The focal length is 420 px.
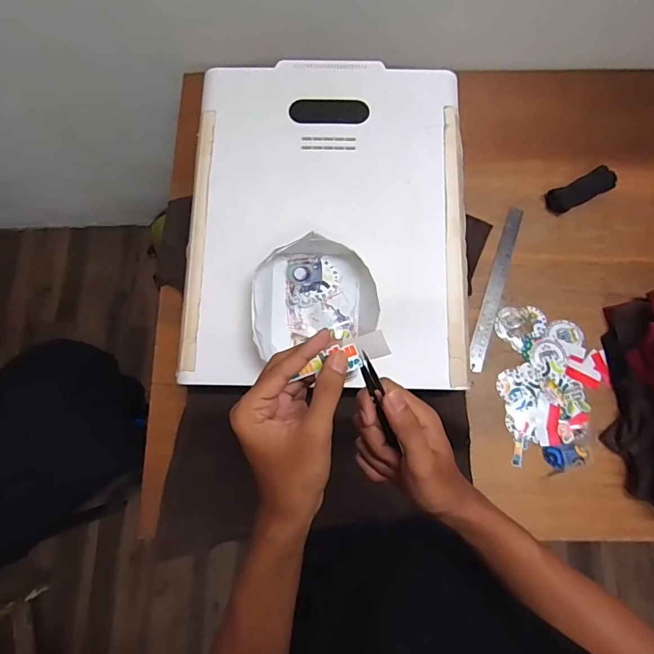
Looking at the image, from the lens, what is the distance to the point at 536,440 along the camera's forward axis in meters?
0.704

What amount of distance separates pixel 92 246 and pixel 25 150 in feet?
1.282

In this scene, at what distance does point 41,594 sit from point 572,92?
1.957m

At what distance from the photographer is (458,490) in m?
0.349

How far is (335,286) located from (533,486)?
46.8 centimetres

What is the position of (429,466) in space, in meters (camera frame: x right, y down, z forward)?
(0.080, 0.108, 0.327)

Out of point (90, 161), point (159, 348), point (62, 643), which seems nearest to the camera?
point (159, 348)

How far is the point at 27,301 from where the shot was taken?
1.621m

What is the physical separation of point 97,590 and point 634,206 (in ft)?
5.885

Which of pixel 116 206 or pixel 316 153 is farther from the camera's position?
pixel 116 206

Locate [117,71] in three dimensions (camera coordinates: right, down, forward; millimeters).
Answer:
(-708, -864, 1416)

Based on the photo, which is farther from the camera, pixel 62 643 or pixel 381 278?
pixel 62 643

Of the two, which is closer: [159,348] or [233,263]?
[233,263]

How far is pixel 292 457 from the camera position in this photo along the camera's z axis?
11.95 inches

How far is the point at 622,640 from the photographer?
33.5cm

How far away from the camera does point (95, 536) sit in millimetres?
1397

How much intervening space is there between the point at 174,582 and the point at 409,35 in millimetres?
1733

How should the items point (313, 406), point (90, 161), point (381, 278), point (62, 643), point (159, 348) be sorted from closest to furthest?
point (313, 406) < point (381, 278) < point (159, 348) < point (62, 643) < point (90, 161)

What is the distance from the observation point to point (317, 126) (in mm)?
645

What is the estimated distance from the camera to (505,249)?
77.8 centimetres

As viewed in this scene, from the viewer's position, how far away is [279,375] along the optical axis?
12.56 inches

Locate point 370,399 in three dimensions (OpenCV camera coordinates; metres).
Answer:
(0.036, 0.060, 0.348)

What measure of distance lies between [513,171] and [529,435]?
19.62 inches
